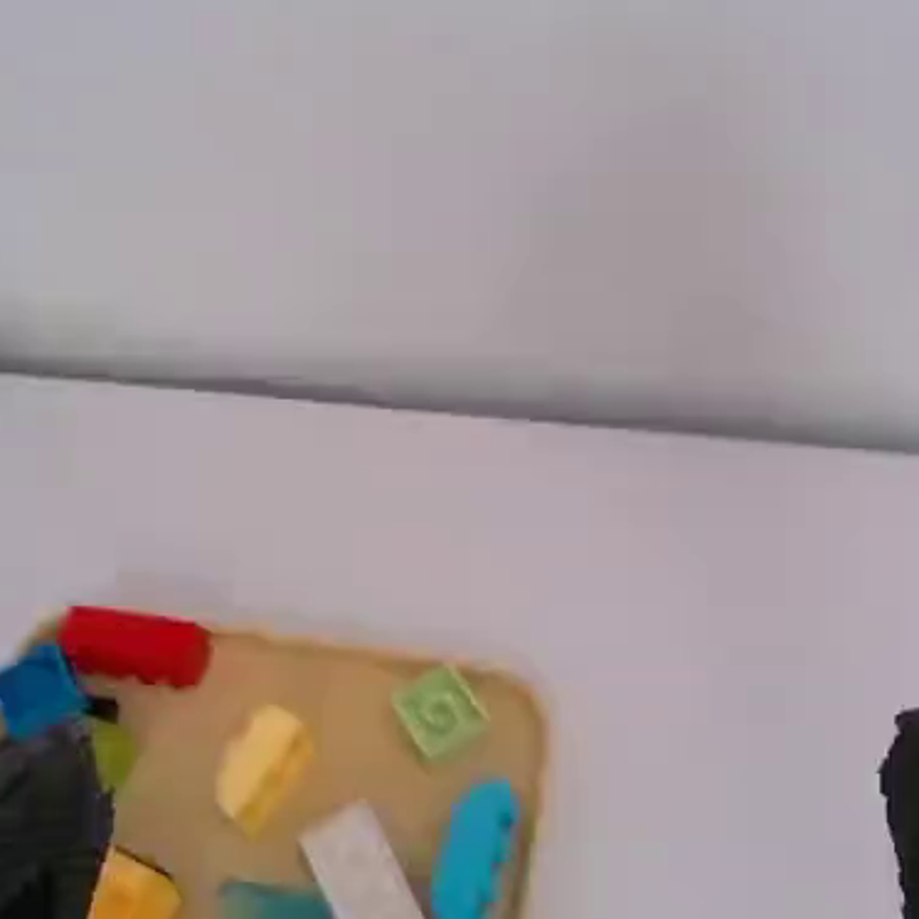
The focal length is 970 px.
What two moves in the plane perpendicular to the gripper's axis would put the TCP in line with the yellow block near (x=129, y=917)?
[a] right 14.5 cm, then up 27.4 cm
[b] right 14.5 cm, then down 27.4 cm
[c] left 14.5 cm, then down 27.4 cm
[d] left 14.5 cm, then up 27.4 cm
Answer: c
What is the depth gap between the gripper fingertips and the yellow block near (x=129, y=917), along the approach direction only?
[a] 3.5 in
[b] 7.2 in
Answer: b
